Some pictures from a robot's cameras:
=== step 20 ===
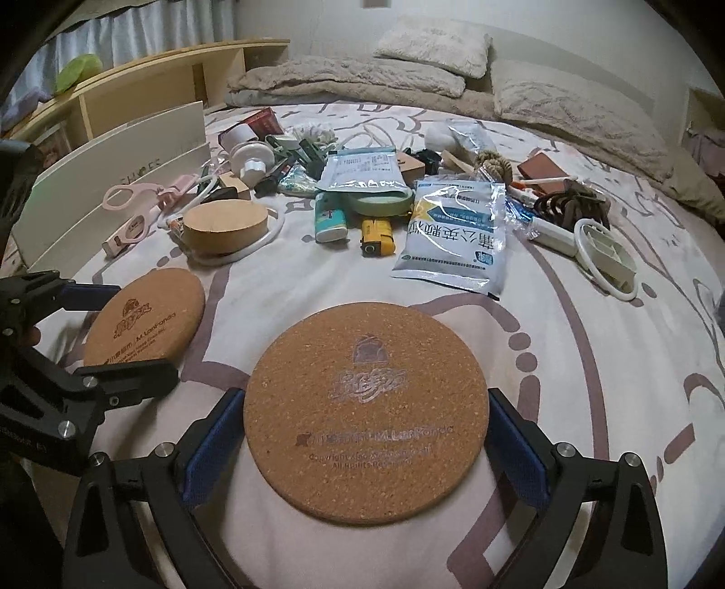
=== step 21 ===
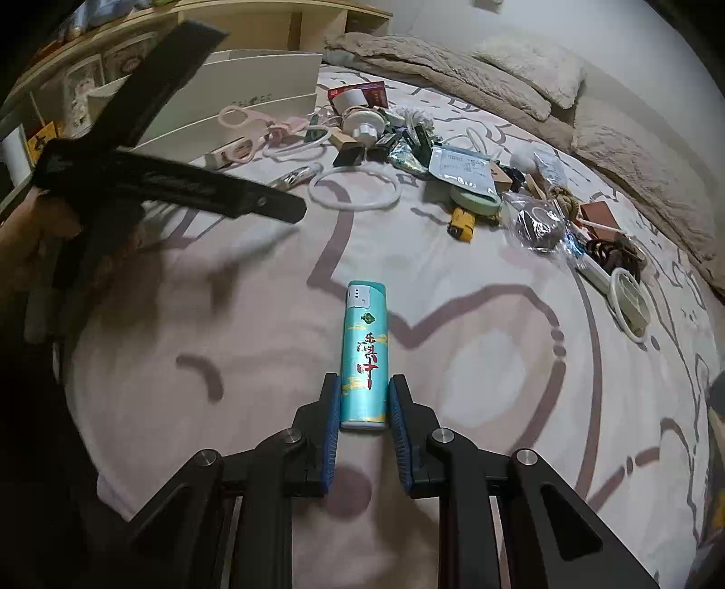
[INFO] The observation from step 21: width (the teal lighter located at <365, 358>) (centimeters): 2.2
